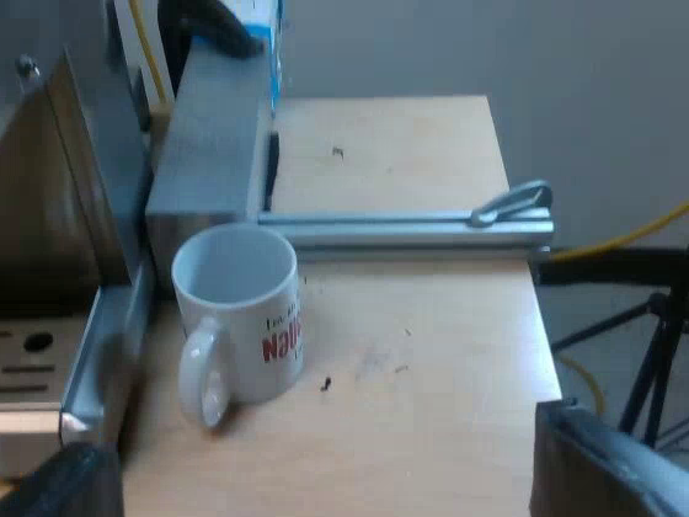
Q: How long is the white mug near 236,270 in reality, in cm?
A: Somewhere around 12.1 cm.
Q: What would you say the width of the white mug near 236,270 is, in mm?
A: Just about 75 mm.
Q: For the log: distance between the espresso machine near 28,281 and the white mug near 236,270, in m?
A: My estimate is 0.147 m.
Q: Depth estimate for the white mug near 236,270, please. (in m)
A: Approximately 0.523 m.
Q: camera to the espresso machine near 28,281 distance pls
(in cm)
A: Estimated at 53.2 cm.
